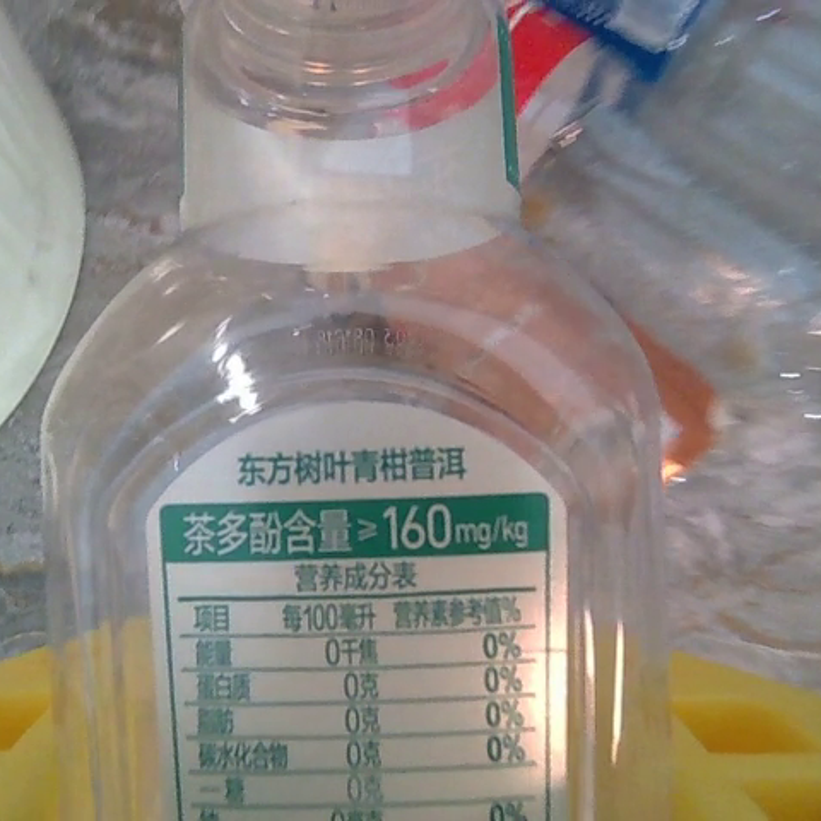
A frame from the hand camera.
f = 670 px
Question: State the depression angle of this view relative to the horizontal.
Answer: 75 deg

